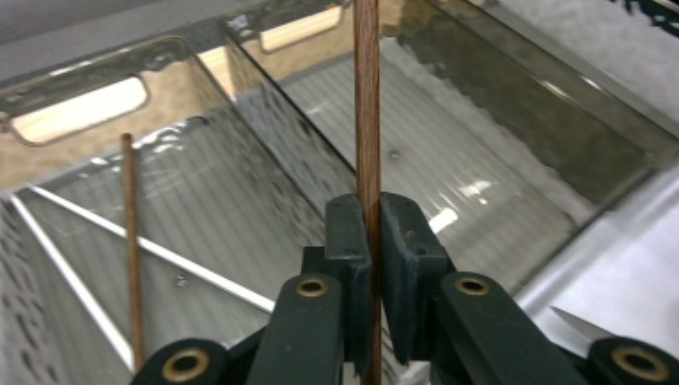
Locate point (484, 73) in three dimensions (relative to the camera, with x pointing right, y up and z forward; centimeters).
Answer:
(11.3, 9.2, 30.1)

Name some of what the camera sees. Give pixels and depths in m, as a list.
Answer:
- brown chopstick (367,100): 0.094 m

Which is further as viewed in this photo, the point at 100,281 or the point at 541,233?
the point at 541,233

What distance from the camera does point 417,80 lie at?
361mm

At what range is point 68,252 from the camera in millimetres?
248

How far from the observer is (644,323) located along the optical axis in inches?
9.73

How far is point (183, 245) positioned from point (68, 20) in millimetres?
368

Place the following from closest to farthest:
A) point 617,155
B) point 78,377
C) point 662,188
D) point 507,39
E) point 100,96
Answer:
point 78,377 < point 617,155 < point 100,96 < point 507,39 < point 662,188

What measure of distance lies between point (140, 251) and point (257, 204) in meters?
0.082

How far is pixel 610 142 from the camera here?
0.237 metres

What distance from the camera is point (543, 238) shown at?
0.907ft

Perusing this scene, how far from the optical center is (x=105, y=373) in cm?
21.0

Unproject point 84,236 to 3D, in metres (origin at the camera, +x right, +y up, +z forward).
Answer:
(-0.172, -0.030, 0.255)

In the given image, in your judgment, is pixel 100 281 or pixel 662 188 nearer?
pixel 100 281

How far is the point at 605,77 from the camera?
384 mm

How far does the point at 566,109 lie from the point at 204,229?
25.4cm

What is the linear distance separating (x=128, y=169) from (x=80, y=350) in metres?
0.124

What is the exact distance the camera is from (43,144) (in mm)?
260
